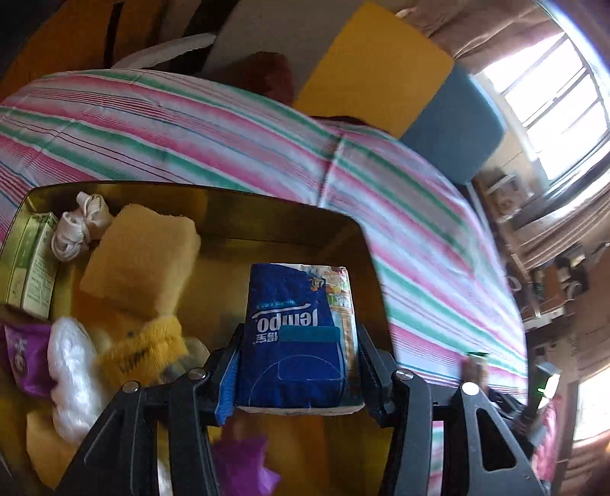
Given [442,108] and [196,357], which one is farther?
[442,108]

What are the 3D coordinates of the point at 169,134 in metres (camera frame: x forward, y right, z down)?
(0.196, -0.142, -0.143)

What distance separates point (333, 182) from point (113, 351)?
0.927 feet

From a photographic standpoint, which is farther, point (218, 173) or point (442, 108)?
point (442, 108)

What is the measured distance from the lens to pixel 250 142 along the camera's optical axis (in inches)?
9.61

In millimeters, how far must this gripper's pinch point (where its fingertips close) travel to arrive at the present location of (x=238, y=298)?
61

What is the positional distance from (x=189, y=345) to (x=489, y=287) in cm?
63.1

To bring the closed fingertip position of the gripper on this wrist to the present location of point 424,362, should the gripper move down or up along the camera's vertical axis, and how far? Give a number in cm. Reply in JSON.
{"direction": "down", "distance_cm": 8.2}

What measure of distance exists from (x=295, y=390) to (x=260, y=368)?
1.7 centimetres

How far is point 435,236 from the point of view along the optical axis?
0.371m

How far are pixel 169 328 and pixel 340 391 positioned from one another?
0.272 feet

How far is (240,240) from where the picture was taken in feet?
0.617

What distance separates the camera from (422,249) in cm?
33.7

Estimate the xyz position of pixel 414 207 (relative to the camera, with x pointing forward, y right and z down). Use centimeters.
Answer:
(35.4, 19.4, -10.0)

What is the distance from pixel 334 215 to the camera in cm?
17.7

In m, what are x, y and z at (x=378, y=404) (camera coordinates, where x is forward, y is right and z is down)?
(0.067, 0.027, 0.047)

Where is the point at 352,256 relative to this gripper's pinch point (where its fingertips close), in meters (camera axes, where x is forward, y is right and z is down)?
(0.046, 0.040, -0.042)

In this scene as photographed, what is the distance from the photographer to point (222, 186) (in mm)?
202

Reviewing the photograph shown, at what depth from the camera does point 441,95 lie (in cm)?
52.7

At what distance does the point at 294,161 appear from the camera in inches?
10.40

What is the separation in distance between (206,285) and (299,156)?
201 mm

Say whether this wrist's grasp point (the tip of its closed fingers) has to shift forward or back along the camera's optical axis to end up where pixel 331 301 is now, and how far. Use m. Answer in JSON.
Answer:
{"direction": "back", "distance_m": 0.025}

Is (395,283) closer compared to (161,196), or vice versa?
(161,196)

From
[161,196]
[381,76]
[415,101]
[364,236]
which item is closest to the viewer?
[161,196]

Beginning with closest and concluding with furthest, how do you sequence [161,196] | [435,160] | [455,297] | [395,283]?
[161,196] → [395,283] → [455,297] → [435,160]

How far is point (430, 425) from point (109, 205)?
20.4cm

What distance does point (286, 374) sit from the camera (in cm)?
8.6
